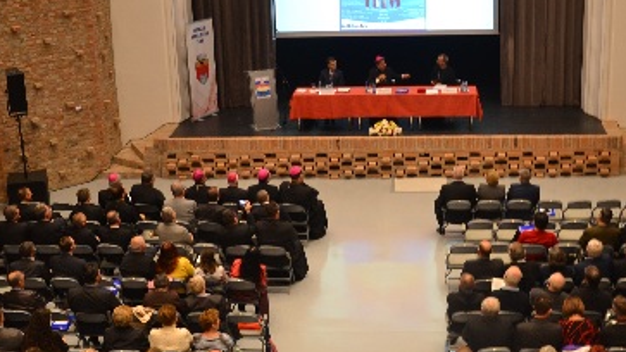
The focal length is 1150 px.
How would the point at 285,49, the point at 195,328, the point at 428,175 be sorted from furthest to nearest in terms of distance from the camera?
1. the point at 285,49
2. the point at 428,175
3. the point at 195,328

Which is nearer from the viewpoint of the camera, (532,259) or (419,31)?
(532,259)

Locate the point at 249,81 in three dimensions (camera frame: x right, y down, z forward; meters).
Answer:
(-1.18, -1.75, 21.59)

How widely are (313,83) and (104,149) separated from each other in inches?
196

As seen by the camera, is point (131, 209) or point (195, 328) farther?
point (131, 209)

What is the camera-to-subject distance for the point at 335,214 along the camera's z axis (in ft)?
56.5

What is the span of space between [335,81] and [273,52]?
183 centimetres

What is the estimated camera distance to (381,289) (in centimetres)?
1425

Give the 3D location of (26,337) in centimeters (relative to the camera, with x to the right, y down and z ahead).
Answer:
(-268, 151, 1084)

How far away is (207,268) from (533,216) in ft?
15.0

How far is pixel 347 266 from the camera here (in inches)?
593

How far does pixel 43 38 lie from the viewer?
18.5m

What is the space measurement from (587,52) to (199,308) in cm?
1134

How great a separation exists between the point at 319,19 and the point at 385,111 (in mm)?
2664

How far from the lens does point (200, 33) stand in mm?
20872

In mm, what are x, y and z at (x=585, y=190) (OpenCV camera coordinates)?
(4366, 231, 18192)

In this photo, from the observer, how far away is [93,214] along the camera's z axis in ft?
49.1

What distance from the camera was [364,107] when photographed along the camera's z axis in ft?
64.5

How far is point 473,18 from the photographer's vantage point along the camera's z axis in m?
21.0

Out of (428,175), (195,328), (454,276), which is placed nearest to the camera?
(195,328)

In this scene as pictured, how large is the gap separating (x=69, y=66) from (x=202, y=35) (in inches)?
114

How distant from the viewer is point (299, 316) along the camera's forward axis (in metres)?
13.6

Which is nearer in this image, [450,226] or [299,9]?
[450,226]
